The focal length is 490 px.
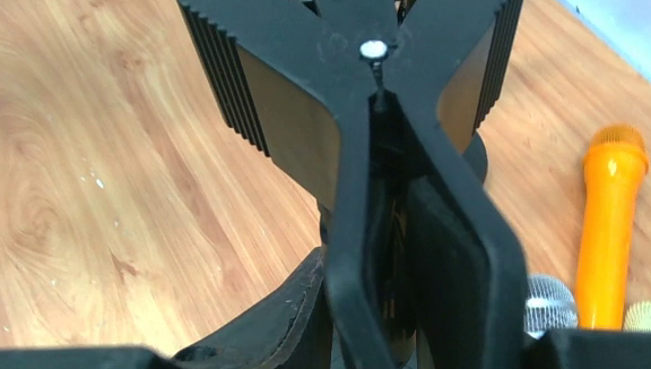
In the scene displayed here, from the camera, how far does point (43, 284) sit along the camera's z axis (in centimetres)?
33.5

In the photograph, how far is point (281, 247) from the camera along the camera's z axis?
0.354 m

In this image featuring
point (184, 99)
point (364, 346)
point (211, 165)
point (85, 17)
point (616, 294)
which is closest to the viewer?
point (364, 346)

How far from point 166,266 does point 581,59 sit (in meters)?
0.432

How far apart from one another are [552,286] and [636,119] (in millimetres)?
242

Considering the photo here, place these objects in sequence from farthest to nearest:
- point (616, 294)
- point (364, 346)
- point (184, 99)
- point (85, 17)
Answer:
point (85, 17)
point (184, 99)
point (616, 294)
point (364, 346)

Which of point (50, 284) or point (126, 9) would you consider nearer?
point (50, 284)

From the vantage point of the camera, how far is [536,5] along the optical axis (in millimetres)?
516

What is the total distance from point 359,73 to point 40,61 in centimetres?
43.7

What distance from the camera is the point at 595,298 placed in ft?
1.009

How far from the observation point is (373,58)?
0.093 m

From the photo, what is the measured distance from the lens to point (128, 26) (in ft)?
1.538

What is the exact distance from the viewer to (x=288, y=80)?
94 millimetres

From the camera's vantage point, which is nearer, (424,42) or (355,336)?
(355,336)

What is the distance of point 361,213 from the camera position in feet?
0.226

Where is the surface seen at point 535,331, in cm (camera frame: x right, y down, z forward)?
(12.8, 8.9, 28.1)

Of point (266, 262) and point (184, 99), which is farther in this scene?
point (184, 99)

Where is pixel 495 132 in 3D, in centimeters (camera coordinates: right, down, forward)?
(15.1, -4.5, 41.8)

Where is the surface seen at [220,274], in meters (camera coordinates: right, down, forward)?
(-0.071, 0.063, 0.342)

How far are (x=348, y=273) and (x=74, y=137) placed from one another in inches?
15.55

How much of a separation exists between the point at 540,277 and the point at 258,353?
0.279m

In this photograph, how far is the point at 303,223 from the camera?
365 millimetres

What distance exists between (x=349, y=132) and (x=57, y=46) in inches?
17.88
